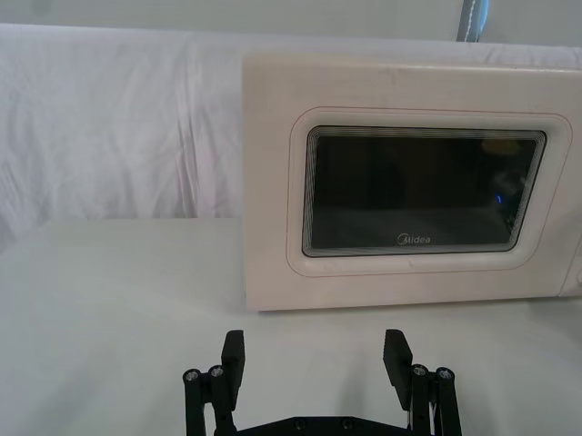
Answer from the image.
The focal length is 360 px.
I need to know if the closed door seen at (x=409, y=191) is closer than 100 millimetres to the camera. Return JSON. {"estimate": false}
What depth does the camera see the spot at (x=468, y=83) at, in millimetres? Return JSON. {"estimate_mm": 289}
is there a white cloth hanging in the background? yes, a white cloth hangs behind the table.
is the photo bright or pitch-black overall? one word bright
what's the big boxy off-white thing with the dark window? a microwave oven
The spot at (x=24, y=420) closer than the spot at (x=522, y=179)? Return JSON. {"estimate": true}
